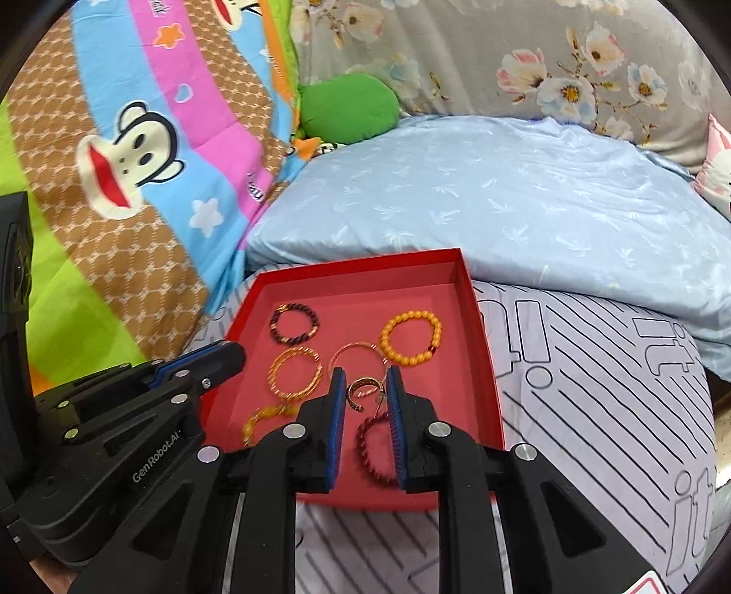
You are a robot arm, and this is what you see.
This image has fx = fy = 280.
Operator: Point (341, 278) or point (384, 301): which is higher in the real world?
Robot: Point (341, 278) is higher.
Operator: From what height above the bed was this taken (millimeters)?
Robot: The camera is at 219 millimetres.
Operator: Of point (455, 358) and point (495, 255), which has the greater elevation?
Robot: Point (495, 255) is higher.
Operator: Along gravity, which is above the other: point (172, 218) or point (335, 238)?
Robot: It's point (172, 218).
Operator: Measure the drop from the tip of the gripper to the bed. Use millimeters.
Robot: The drop is 104 millimetres.
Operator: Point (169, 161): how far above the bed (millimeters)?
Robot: Its height is 220 millimetres.
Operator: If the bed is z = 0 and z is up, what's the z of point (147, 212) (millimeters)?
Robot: Its height is 172 millimetres.
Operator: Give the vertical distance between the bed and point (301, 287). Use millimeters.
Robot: It's 20 millimetres up.
